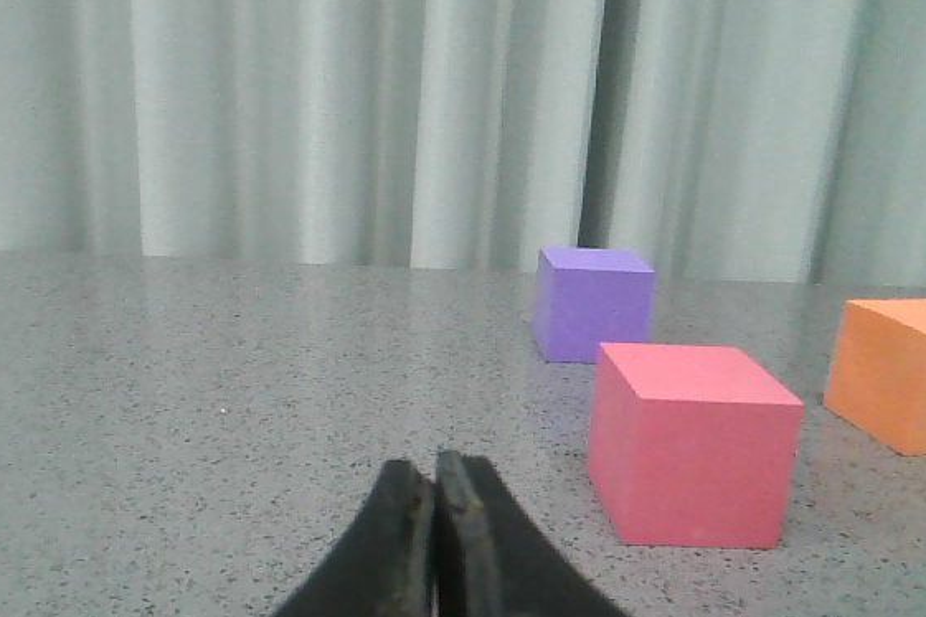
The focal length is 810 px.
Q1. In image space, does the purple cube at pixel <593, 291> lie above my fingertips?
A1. Yes

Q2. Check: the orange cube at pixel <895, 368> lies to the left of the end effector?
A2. No

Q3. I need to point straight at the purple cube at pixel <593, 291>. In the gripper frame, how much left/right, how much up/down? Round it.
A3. Right 10 centimetres, down 7 centimetres

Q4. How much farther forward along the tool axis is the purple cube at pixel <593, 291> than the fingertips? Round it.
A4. About 36 centimetres

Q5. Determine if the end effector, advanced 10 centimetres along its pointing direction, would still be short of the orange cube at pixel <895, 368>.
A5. Yes

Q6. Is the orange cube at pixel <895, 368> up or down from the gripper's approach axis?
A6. Down

